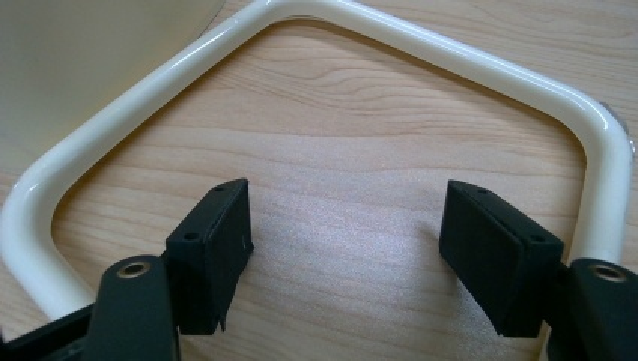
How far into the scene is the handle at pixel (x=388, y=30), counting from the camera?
0.148 metres.
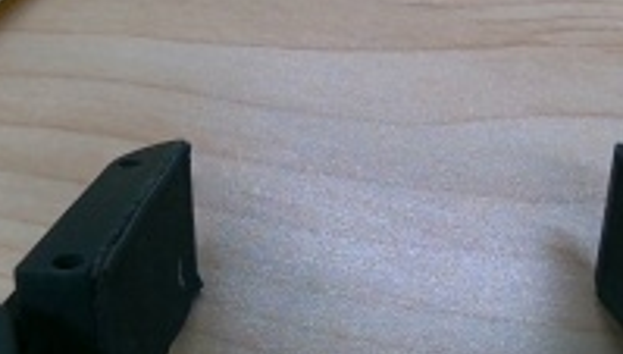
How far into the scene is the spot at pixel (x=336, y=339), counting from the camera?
0.102 metres.
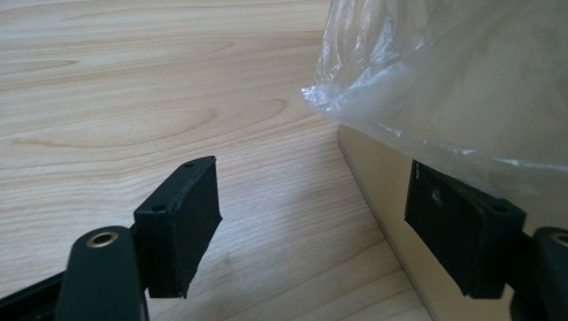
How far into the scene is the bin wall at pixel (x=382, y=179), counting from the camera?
0.126 metres.
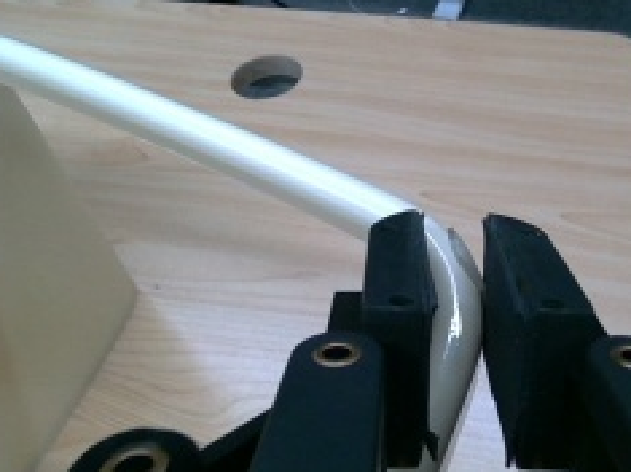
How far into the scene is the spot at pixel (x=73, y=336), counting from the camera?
0.278 metres.
